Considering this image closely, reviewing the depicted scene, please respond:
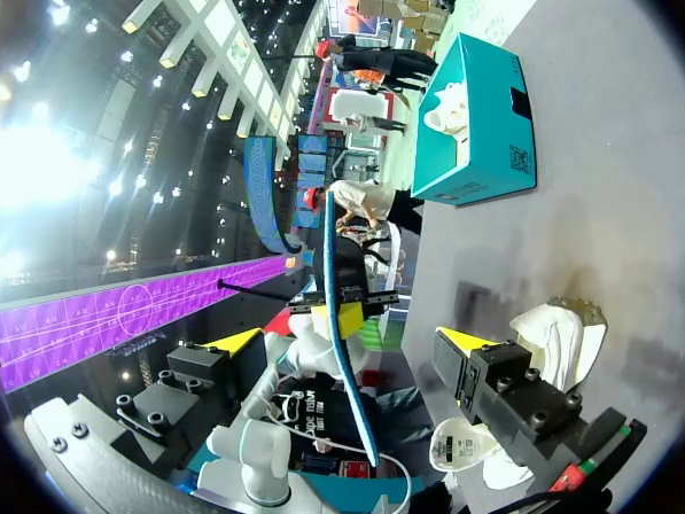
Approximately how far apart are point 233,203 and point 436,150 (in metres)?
7.561

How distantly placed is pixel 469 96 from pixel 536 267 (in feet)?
0.950

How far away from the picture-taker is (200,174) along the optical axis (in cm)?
549.4

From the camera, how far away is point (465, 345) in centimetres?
7.9

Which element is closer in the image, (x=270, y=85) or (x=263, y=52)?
(x=263, y=52)

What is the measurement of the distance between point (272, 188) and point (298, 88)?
4085 millimetres

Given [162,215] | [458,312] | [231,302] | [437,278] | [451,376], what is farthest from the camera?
[231,302]

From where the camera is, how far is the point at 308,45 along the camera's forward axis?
6449 mm

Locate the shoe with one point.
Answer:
(557, 332)

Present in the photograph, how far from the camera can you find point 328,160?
7568 mm

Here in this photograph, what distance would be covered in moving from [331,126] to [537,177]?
26.815 ft

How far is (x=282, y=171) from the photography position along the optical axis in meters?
7.592

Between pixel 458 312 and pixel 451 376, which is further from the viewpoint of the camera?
pixel 458 312

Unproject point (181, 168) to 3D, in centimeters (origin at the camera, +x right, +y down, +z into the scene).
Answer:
(-405.3, -216.5, 483.2)

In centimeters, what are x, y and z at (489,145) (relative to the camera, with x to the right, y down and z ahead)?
(22.0, -16.6, 28.8)

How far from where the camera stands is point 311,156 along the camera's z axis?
7512mm

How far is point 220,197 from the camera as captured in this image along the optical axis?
6509mm

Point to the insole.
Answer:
[332, 316]

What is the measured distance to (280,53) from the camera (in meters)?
6.053
